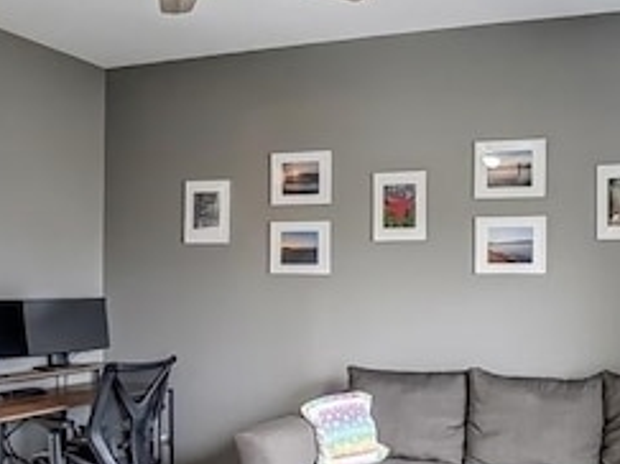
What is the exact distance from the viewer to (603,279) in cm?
340

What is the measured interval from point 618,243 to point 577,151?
0.54m

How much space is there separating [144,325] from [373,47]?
2.31 m

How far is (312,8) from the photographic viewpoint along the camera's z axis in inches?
148

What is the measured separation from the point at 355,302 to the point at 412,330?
39cm

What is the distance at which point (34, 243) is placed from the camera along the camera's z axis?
14.9 ft

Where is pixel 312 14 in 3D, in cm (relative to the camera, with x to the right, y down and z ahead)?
(6, -114, 385)

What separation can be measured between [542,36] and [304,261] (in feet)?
6.14

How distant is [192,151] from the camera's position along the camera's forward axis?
186 inches

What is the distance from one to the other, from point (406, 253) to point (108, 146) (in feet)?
7.33

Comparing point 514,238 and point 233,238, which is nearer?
point 514,238

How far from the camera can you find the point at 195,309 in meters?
4.62

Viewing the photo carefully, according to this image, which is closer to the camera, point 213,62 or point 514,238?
point 514,238

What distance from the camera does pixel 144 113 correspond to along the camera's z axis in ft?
16.2

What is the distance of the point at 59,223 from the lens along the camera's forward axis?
15.5ft

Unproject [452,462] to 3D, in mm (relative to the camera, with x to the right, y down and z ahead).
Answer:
(725, 1165, 3337)

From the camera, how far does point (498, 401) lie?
334 centimetres

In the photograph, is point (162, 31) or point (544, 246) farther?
point (162, 31)

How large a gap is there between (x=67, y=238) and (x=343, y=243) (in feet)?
5.80

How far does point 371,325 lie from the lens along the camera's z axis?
402 cm

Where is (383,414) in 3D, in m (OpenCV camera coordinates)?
(0.40, 0.96, 3.56)
